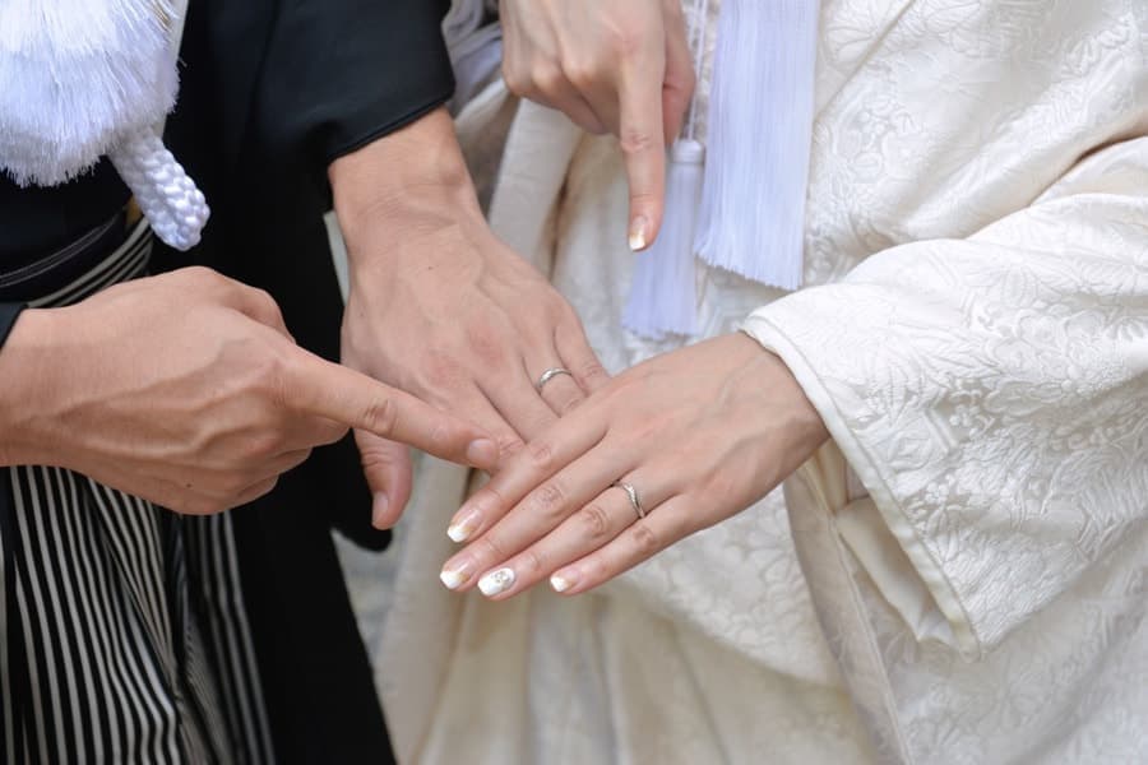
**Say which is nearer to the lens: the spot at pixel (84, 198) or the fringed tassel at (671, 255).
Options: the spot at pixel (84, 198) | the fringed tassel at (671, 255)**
the spot at pixel (84, 198)

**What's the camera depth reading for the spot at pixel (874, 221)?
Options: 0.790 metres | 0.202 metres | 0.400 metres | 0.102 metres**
0.790 metres

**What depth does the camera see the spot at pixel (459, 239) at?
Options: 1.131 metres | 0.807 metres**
0.807 metres

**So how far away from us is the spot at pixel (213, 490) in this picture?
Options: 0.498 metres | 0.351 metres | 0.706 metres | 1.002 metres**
0.706 metres

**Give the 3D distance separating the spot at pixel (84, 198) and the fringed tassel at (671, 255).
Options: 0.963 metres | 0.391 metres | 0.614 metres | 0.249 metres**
0.249 metres

